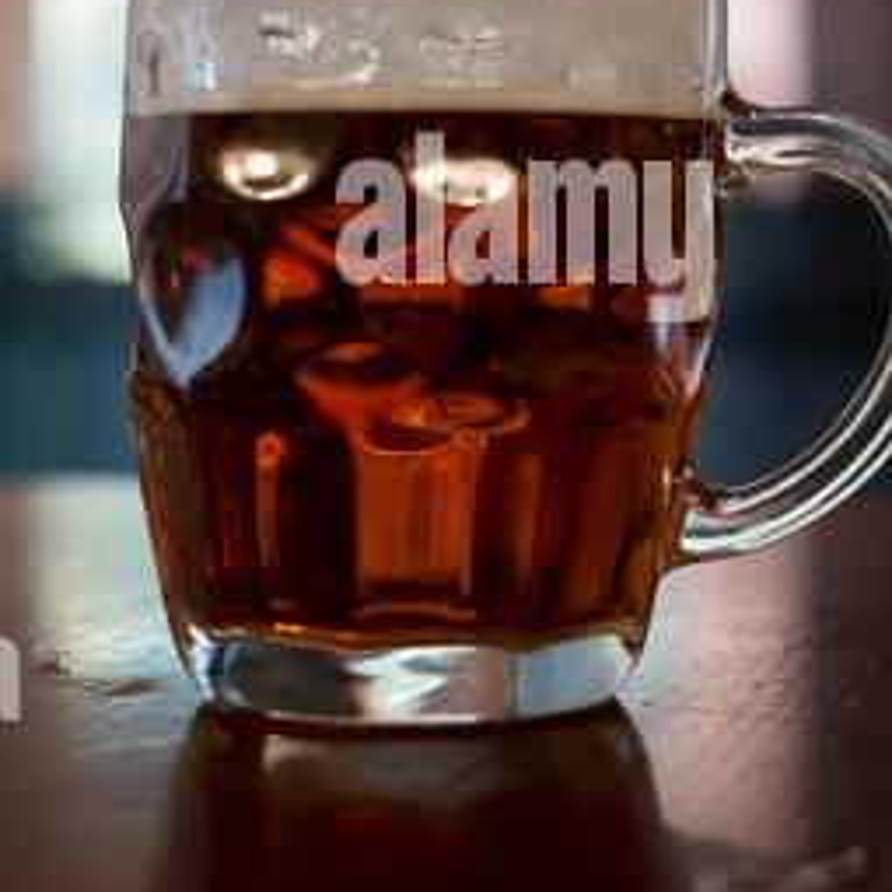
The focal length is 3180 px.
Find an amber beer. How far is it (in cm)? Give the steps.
Location: (397, 390)
Edge pixels: (131, 236), (669, 543)
Size in pixels = √((669 − 131)² + (543 − 236)²) = 619 px
Actual size ≈ 9.8 cm
Distance from the camera = focal length × actual size ÷ size in pixels = 3180 × 9.8 ÷ 619 = 50.3 cm
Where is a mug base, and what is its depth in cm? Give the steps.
Location: (404, 680)
Edge pixels: (190, 676), (624, 680)
Size in pixels = √((624 − 190)² + (680 − 676)²) = 434 px
Actual size ≈ 6.7 cm
Distance from the camera = focal length × actual size ÷ size in pixels = 3180 × 6.7 ÷ 434 = 49.1 cm
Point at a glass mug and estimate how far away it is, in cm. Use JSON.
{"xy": [459, 299], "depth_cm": 49.5}
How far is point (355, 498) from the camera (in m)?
0.499
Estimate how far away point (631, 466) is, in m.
0.518
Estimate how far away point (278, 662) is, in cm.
49.3
